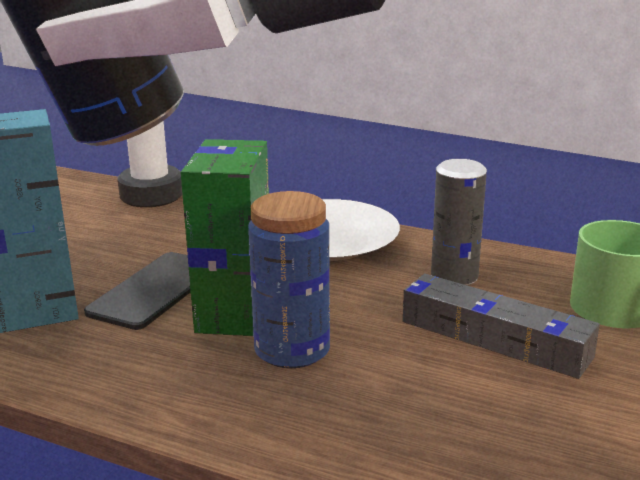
Where along the depth axis is the jar at (290, 278), counting from the camera? Use mm.
Answer: 734
From the camera's point of view, which is nearer: the phone at (144, 293) or point (197, 56)?
Answer: phone at (144, 293)
I'd like to know the distance between the can at (458, 220) and point (332, 275). Use mm.
Answer: 160
From the camera's viewpoint, is the can at (458, 220) closer in than point (188, 425)? Return a boolean.
Answer: false
